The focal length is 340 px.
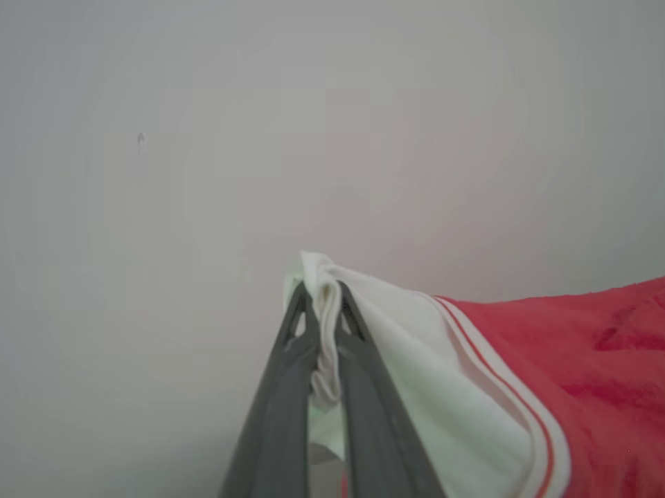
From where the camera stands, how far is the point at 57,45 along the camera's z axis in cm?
25.0

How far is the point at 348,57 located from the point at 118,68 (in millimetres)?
199

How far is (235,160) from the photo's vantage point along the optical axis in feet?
1.00

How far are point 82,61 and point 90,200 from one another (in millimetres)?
113

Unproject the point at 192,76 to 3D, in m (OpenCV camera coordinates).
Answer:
(-0.119, -0.148, 0.281)

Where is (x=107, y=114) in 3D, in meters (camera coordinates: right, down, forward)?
(-0.188, -0.113, 0.272)

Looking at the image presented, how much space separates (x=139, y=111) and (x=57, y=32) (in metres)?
0.08

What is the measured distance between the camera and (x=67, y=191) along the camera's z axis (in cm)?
28.1

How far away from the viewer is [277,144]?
1.027 ft

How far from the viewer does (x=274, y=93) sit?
0.991 feet

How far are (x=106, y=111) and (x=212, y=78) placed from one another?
9.2 cm

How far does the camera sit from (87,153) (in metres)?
0.28

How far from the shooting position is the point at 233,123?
29.8 centimetres

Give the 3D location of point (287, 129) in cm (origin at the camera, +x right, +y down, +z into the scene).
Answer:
(-4.1, -11.1, 31.1)

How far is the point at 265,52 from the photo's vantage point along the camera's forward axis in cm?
29.3

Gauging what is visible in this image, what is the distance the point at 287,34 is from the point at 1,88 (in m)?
0.24

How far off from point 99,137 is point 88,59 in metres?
0.06

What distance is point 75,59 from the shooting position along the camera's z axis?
256 millimetres
